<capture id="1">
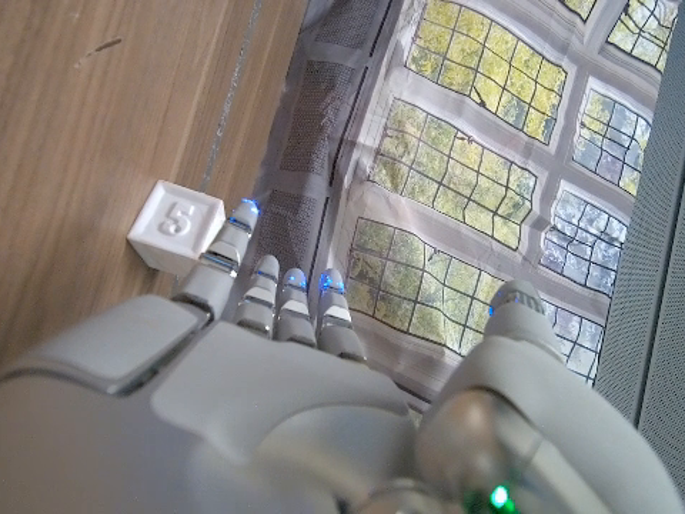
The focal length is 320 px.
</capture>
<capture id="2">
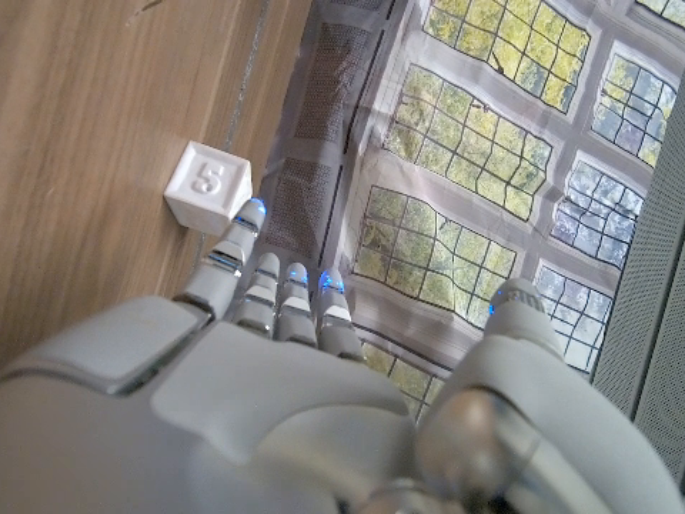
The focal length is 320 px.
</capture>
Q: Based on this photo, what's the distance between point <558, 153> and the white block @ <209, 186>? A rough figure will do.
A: 0.72 meters.
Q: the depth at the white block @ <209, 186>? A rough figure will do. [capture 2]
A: 0.26 meters.
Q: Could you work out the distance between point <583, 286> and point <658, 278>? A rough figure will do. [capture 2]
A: 0.97 meters.
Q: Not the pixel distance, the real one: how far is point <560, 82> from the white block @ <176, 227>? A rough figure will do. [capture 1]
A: 0.82 meters.
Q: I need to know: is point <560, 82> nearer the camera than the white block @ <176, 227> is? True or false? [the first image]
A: False.
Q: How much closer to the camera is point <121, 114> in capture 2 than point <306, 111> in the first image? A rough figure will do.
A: 0.44 meters.
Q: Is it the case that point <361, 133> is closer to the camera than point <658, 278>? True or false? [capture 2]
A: True.
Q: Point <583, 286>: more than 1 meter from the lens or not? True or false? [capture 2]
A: False.
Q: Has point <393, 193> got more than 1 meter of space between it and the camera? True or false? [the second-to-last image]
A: False.
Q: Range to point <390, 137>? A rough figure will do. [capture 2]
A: 0.60 meters.
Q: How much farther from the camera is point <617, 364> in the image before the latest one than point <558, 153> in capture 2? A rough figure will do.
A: 0.63 meters.
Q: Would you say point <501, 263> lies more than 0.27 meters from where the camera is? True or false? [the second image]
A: True.
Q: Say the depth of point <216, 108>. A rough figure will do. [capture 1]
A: 0.33 meters.
